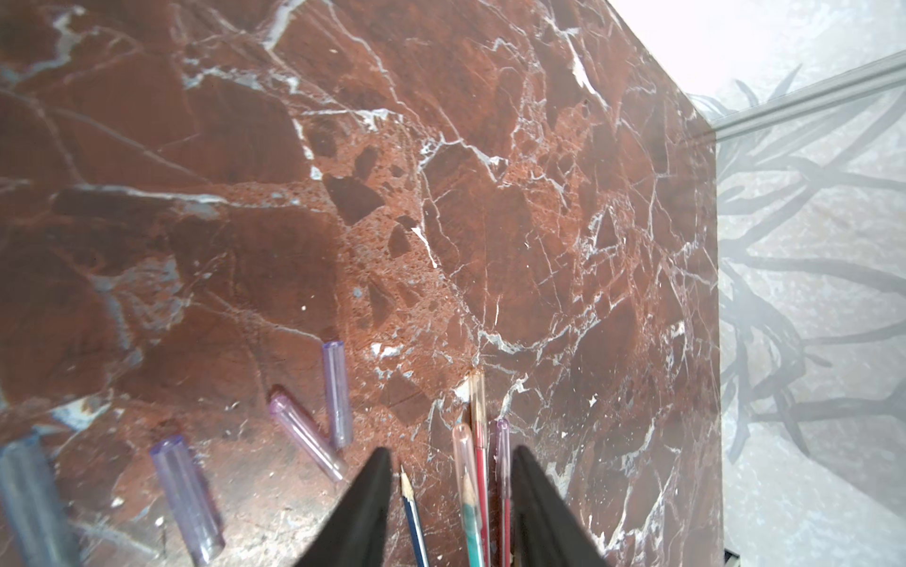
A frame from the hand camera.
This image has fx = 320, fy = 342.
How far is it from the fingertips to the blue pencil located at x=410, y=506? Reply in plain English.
The gap is 10.8 centimeters.
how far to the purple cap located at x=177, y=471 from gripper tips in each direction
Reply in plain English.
The move is 10.3 centimeters to the left, 2.5 centimeters down and 1.4 centimeters forward.
